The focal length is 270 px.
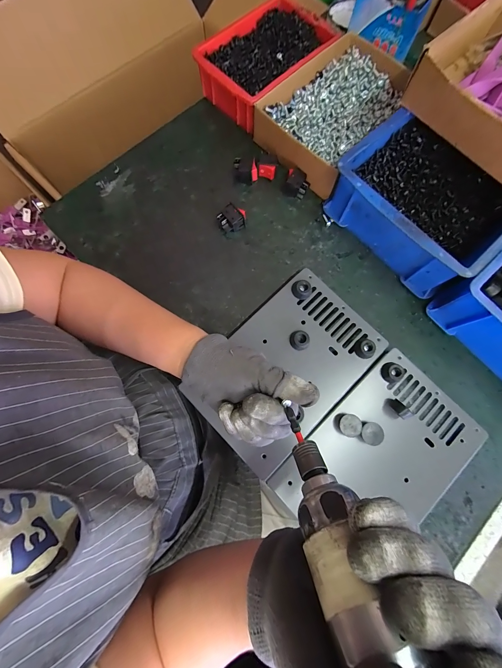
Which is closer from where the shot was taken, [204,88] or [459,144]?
[459,144]

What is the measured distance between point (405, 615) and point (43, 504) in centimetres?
21.0

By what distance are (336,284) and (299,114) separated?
0.888ft

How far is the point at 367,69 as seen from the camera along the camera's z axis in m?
0.423

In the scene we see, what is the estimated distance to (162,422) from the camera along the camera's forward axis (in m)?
0.354

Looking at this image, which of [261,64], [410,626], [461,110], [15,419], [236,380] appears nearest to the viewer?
[410,626]

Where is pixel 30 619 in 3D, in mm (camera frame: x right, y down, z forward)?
(-123, 160, 152)

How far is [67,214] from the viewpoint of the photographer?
1.281 ft

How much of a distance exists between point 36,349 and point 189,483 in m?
0.259

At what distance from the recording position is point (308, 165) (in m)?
0.386

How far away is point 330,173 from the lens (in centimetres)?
37.1

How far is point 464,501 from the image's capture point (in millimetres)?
322

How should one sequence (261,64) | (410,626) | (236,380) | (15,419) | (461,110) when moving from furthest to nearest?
(261,64) > (461,110) > (236,380) > (15,419) > (410,626)

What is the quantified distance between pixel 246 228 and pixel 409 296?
25.1cm

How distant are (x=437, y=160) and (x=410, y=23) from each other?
201 millimetres

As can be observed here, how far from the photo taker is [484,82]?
12.61 inches

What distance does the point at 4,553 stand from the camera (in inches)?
5.70

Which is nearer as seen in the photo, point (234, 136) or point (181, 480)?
point (181, 480)

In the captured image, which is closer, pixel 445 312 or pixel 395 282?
pixel 445 312

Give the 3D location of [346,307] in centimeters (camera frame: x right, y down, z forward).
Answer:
(12.5, -3.5, 35.7)

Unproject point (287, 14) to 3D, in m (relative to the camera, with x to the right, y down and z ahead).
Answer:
(0.057, -0.499, 0.423)

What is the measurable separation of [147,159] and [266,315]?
307mm

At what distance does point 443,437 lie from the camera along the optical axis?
12.70 inches
